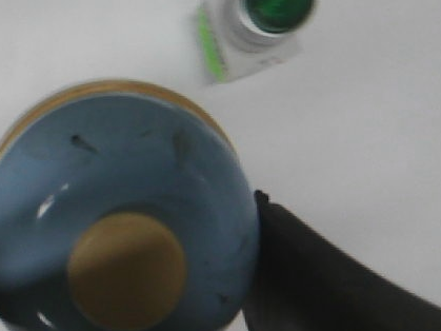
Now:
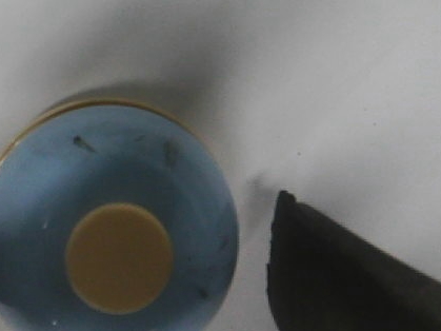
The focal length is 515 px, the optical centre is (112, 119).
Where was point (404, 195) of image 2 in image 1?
out of view
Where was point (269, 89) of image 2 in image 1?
out of view
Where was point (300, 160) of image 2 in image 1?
out of view
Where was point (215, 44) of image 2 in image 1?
out of view
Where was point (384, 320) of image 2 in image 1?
on the gripper
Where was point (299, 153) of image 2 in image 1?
out of view
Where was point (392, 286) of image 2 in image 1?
on the gripper
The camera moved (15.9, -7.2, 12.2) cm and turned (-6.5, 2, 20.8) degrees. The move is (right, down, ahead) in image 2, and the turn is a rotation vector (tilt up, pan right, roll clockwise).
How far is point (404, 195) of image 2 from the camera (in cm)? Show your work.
In image 1: out of view, so can't triangulate
Depth by eye ~ 13.9 cm
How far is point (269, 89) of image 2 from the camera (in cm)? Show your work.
In image 1: out of view, so can't triangulate
Depth by eye ~ 13.7 cm
